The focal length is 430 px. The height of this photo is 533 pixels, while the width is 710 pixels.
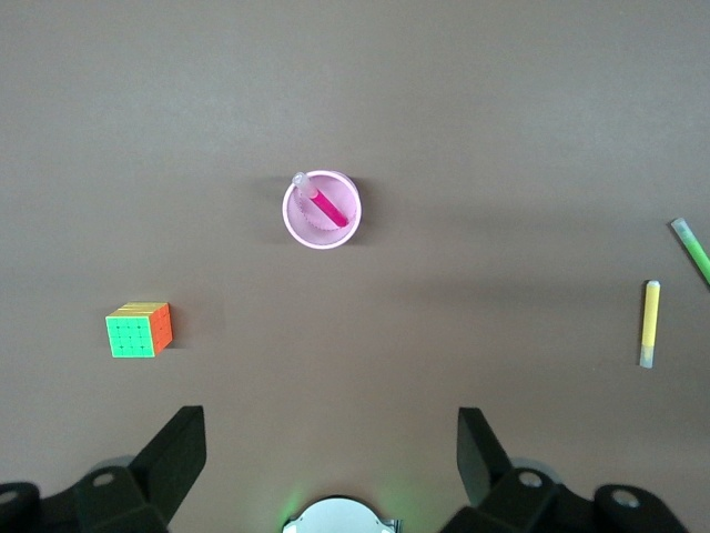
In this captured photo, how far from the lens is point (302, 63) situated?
0.539m

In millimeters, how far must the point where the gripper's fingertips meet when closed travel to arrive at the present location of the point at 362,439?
550

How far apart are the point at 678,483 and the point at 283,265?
2.349 feet

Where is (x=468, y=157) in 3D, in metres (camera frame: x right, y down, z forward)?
(0.145, -0.150, 0.565)

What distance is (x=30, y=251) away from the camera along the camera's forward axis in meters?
0.605

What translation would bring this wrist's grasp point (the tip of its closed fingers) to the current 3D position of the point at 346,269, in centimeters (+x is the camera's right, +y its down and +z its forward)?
(-0.6, -6.5, 44.1)

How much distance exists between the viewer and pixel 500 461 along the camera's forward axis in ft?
0.378

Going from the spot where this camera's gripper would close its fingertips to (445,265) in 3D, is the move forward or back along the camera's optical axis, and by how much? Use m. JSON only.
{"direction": "forward", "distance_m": 0.438}

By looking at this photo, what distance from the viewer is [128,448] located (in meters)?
0.687

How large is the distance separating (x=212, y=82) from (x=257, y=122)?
74mm

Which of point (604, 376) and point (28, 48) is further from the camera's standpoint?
point (604, 376)

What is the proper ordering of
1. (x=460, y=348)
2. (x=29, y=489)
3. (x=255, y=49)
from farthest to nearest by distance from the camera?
(x=460, y=348)
(x=255, y=49)
(x=29, y=489)

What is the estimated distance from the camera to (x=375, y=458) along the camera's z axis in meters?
0.684

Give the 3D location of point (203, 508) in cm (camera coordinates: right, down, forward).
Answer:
(-25.9, 39.7, 71.6)

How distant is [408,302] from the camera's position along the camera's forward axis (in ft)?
2.022

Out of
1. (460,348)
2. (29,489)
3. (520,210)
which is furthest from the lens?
(460,348)

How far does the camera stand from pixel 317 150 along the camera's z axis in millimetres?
566

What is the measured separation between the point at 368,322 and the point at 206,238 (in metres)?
0.257

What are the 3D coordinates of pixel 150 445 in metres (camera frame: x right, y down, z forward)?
(-0.060, 0.051, 0.124)

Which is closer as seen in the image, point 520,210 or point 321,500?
point 520,210

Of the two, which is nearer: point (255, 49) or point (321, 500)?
point (255, 49)

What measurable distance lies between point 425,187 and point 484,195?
3.16 inches

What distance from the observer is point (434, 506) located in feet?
2.318

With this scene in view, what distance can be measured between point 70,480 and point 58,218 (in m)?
0.437

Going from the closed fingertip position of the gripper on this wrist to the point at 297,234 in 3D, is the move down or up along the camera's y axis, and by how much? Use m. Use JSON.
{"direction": "up", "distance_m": 0.105}

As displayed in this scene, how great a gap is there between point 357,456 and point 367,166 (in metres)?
0.450

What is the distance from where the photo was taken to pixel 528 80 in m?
0.539
